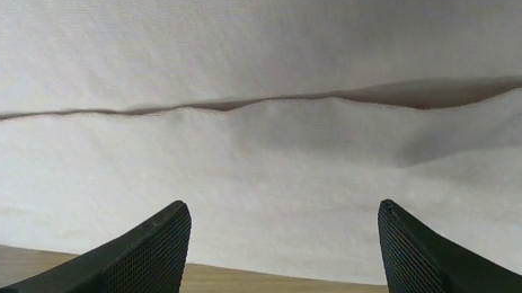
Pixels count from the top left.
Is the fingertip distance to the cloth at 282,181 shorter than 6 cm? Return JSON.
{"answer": true}

